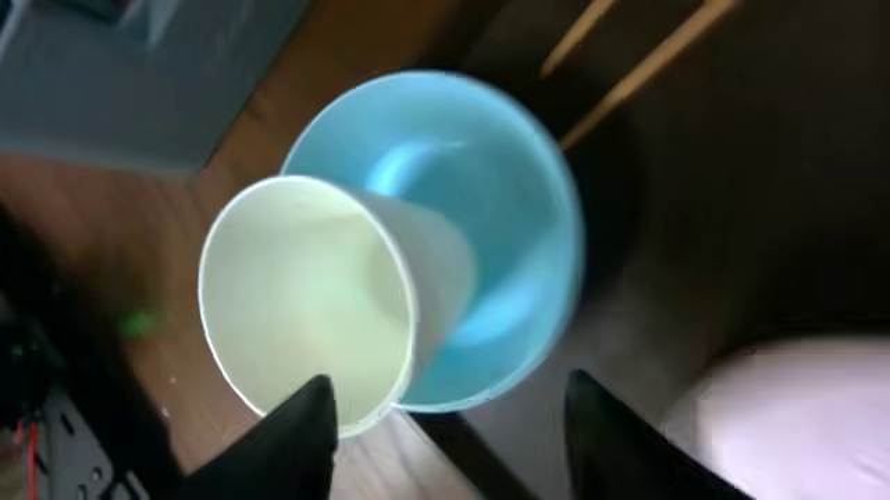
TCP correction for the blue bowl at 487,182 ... 18 mm right; 19 mm up
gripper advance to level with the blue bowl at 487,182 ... 107 mm
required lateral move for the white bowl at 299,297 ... Left
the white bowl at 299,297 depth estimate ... 156 mm
